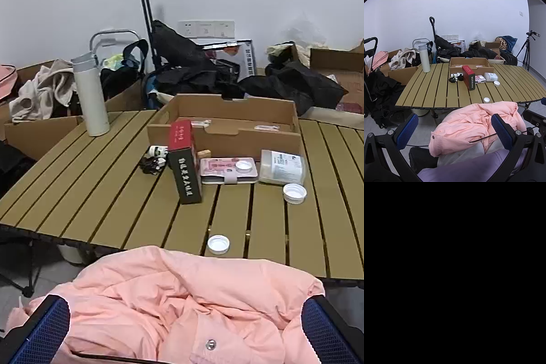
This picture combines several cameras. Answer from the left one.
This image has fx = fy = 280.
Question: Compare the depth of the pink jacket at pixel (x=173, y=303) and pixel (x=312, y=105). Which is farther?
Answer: pixel (x=312, y=105)

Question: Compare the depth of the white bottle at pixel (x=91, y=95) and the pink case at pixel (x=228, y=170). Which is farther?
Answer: the white bottle

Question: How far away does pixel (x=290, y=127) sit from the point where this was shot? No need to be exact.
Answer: 66 centimeters

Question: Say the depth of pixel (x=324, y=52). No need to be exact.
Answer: 73 centimeters

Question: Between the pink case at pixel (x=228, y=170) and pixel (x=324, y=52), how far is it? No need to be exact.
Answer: 58 centimeters

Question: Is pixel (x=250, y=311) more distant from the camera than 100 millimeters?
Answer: yes

